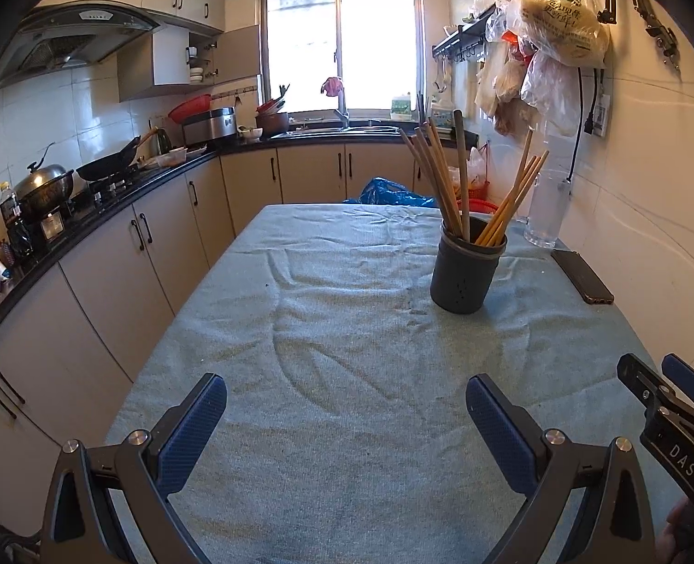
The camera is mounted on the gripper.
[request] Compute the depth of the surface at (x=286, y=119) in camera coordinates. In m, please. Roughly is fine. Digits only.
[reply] 1.7
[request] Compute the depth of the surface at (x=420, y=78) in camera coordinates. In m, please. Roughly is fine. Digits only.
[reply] 1.6
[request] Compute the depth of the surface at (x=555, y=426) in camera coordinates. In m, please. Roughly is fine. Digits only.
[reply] 0.2
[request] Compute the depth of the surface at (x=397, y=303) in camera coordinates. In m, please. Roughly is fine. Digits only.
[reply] 0.4
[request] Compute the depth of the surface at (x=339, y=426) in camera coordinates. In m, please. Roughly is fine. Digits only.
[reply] 0.2
